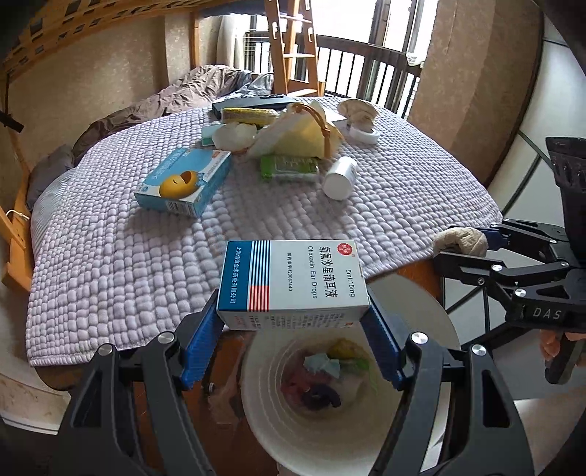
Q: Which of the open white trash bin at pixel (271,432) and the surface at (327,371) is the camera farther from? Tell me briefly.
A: That's the surface at (327,371).
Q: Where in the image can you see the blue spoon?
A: This image doesn't seem to have a blue spoon in it.
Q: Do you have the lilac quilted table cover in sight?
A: yes
